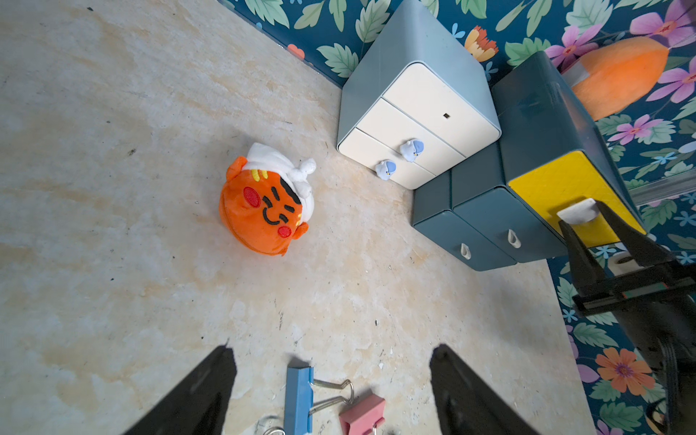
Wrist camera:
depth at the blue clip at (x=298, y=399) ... 0.229 m
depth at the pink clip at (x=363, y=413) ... 0.255 m
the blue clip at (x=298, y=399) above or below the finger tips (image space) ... below
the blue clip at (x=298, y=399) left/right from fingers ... left by 0.036 m
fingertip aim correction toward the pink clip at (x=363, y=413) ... right by 0.028 m; down by 0.199 m
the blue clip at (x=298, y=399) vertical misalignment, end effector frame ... down by 0.157 m
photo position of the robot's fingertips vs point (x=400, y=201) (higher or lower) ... lower
